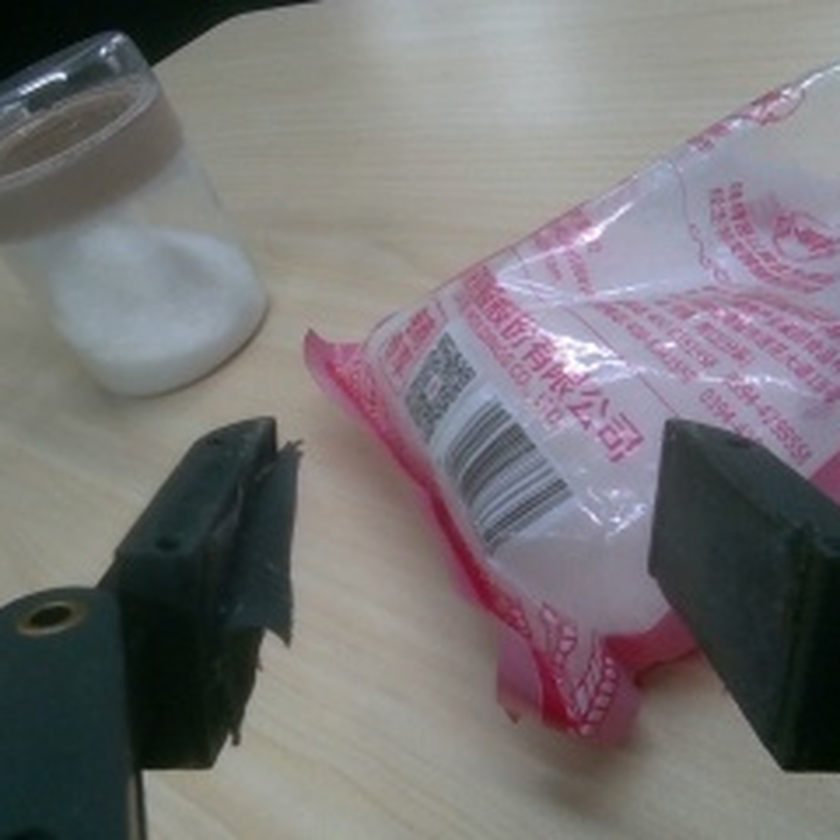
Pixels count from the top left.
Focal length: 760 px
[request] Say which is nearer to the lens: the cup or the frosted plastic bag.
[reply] the frosted plastic bag
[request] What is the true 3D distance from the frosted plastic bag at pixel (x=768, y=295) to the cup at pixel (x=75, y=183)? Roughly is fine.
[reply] 0.20 meters
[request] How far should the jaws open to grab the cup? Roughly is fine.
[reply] 0.07 meters
